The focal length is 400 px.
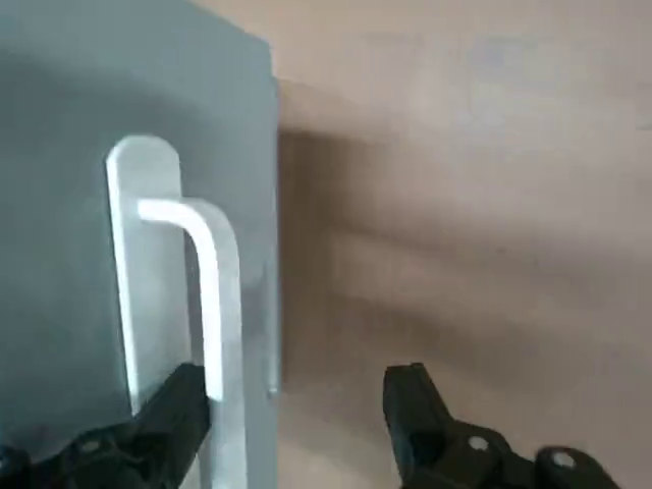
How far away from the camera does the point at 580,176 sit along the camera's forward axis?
0.982 ft

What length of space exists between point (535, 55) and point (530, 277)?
17.4cm

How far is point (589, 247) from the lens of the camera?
0.306 metres

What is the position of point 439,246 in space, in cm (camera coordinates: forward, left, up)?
(35.0, -9.8, 0.2)

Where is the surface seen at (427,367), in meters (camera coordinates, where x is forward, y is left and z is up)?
(0.378, -0.094, -0.114)

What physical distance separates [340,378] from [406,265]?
5.73 inches

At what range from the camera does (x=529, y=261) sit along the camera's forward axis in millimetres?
325

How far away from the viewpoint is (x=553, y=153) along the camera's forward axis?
0.303m

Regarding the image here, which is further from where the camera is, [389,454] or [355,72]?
[389,454]

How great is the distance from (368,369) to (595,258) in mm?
226

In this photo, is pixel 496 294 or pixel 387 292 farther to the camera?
pixel 387 292

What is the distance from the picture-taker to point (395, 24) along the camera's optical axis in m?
0.328

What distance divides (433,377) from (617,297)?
168mm

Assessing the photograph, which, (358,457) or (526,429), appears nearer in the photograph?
(526,429)

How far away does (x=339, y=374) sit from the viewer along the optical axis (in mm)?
417

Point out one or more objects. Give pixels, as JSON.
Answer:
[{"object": "silver handle", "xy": [212, 295]}]

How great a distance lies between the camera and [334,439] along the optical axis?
437 mm

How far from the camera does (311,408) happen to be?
0.440 metres
